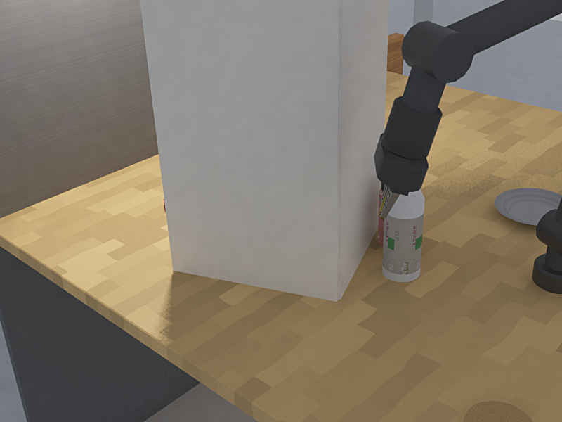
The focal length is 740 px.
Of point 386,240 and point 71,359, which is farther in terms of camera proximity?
point 71,359

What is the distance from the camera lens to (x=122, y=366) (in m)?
1.852

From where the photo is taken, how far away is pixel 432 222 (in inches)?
55.16

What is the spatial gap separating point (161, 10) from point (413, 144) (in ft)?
1.372

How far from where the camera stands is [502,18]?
89.1cm

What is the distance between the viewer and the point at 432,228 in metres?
1.382

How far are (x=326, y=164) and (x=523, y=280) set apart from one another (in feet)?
1.339

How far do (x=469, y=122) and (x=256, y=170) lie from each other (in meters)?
0.880

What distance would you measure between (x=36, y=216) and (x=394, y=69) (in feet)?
5.338

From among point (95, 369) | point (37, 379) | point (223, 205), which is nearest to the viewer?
point (223, 205)

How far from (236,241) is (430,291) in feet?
1.070

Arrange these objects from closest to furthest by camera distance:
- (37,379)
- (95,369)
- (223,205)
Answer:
(223,205)
(37,379)
(95,369)

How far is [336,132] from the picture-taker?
41.28 inches

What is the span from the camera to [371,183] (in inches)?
50.67

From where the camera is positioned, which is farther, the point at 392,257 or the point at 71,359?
the point at 71,359

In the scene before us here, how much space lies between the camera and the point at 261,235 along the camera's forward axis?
118.0cm

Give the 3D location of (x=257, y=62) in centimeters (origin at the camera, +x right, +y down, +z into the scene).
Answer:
(-3.3, -20.9, 104.2)

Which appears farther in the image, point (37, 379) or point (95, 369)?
point (95, 369)

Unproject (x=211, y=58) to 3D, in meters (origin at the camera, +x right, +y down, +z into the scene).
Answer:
(-0.101, -0.220, 1.065)

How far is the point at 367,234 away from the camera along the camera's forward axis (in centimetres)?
131.5

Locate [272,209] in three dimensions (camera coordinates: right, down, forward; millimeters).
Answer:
(-14, -2, 1150)

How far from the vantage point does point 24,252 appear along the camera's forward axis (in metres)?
1.359

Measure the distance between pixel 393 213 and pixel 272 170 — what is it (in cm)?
21.1
